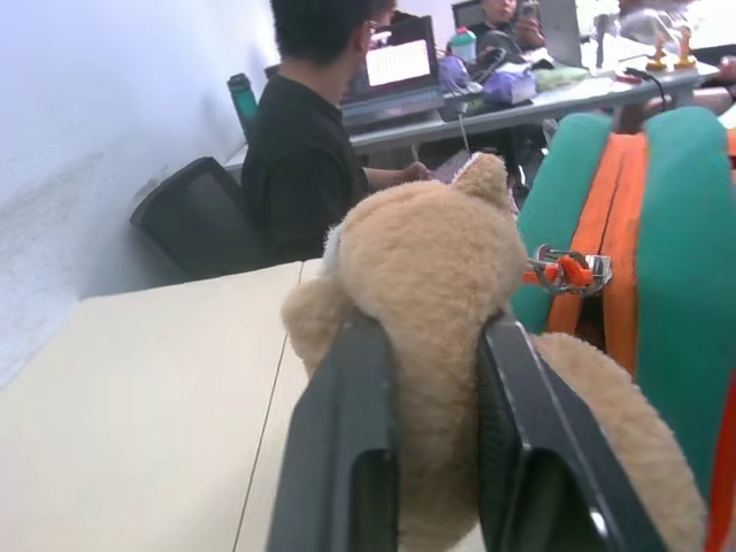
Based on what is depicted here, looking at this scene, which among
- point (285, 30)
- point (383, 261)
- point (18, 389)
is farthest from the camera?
point (285, 30)

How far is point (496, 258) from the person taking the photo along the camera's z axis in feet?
0.281

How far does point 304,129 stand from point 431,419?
0.819 metres

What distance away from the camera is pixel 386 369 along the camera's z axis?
0.068 metres

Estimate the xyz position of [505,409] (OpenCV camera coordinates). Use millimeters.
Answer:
(19, 19, 63)

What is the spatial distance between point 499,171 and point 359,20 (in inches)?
33.49

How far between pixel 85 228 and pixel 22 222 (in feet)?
0.405

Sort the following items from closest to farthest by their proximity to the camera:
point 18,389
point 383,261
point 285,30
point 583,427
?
point 583,427, point 383,261, point 18,389, point 285,30

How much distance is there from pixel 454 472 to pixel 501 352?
0.022 metres

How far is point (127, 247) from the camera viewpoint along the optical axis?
0.922 metres

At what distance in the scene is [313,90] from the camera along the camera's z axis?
0.851m

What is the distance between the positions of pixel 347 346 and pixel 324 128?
824mm

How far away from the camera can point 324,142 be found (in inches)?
32.97

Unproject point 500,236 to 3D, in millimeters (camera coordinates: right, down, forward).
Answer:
(26, -8, 89)

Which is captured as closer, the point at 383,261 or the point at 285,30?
the point at 383,261

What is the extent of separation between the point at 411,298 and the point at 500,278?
1.9cm

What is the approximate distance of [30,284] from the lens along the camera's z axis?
701 mm

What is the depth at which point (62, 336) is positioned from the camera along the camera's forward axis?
0.680m

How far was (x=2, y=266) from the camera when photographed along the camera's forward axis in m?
0.662

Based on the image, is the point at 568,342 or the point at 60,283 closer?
the point at 568,342

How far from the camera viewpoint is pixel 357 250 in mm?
90

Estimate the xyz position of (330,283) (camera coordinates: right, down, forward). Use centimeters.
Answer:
(-0.8, 0.1, 10.1)

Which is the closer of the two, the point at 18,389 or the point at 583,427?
the point at 583,427
